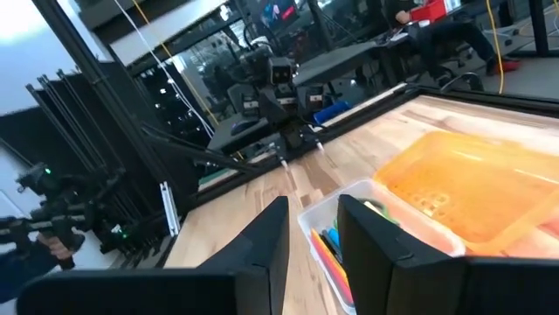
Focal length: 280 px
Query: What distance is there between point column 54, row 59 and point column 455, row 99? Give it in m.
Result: Approx. 3.47 meters
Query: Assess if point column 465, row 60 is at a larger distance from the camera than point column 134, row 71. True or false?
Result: False
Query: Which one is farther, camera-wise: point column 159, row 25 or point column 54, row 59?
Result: Point column 159, row 25
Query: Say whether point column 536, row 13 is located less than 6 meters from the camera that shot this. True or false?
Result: True
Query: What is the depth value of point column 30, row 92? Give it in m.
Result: Approx. 2.57 meters
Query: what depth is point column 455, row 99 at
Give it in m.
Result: Approx. 0.64 meters
